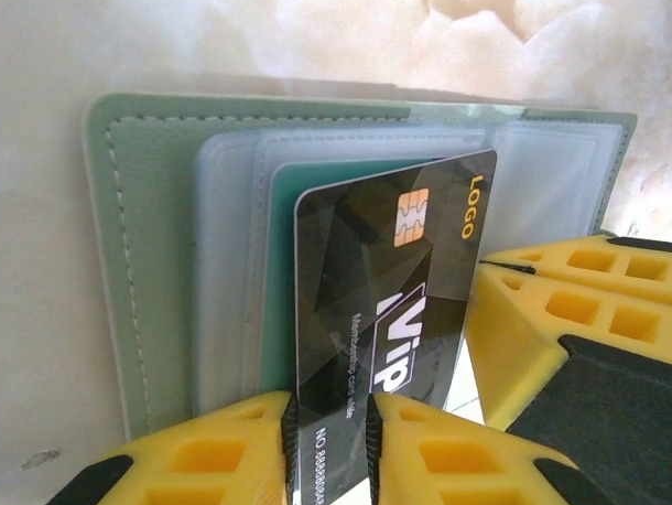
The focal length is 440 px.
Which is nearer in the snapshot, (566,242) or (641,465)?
(641,465)

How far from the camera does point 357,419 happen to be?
102 mm

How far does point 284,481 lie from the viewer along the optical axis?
8.4 centimetres

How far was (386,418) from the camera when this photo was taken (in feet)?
0.25

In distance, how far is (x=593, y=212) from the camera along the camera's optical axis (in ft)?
0.49

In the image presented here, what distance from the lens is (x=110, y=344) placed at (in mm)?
74

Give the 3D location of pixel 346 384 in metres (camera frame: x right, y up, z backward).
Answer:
(0.002, -0.028, -0.094)

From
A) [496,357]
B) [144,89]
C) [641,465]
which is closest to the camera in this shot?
[144,89]

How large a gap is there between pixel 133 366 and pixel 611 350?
0.09 meters

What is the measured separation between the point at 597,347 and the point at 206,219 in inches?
3.02

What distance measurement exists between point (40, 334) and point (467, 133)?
3.61 inches

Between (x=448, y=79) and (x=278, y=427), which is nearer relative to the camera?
(x=278, y=427)

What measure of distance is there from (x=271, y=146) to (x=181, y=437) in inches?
1.94

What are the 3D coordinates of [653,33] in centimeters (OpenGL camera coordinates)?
(10.2, 7.0, -14.0)

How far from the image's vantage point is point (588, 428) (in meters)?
0.09

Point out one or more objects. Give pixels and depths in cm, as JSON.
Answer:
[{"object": "dark credit card", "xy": [381, 305], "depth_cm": 9.1}, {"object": "card holder", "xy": [151, 262], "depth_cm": 6.8}, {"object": "teal card", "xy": [280, 285], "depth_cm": 7.8}]

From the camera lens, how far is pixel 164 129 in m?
0.06

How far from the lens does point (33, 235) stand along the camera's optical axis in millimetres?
60
